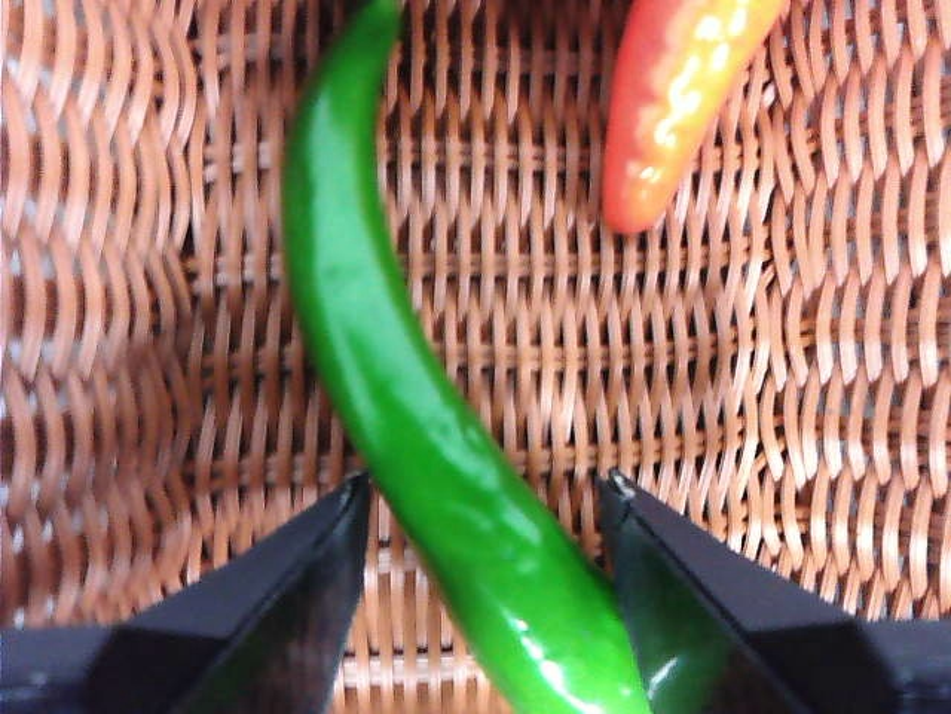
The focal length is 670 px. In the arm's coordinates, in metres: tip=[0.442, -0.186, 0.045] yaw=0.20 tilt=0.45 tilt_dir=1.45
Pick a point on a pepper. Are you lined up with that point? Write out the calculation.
Pepper: at (403, 402)
Where the gripper would land: (486, 494)
Error right in the image ≈ -0.016 m
Error up in the image ≈ 0.018 m
Image right, in the arm's axes = (cos(yaw), sin(yaw)) = (cos(0.20), sin(0.20)) = (0.980, 0.199)
Image up, in the arm's axes = (-sin(yaw), cos(yaw)) = (-0.199, 0.980)
Move = error right · image right + error up · image up = -0.016 · (0.980, 0.199) + 0.018 · (-0.199, 0.980) = (-0.019, 0.014) m
Target = tip + move = (0.442, -0.186) + (-0.019, 0.014) = (0.423, -0.172) m
Length of the move = √((-0.019)² + 0.014²) = 0.024 m
Lined up (within 0.02 m)? 0.024 ≥ 0.02, so no
